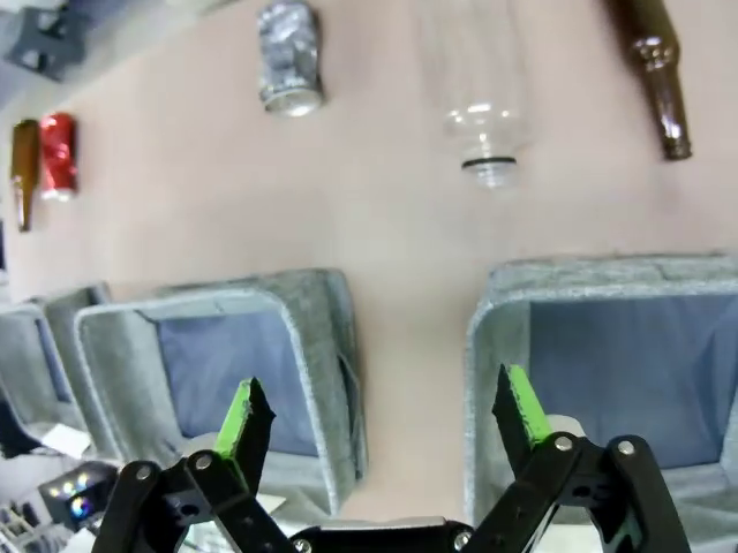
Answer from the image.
1. Point (640, 45) is how far from the camera?
9.2 in, roughly.
2. What distance is point (674, 494) from the camera at?
Somewhere near 11.0 in.
3. Where along the depth axis is point (446, 530), counting from the camera?
The depth is 3.0 in.
4. Point (580, 120) is how far from the camera?
Point (580, 120) sits about 11.5 in away.
5. Compare the depth of point (264, 228) and point (30, 282); which is closer to the camera?
point (264, 228)
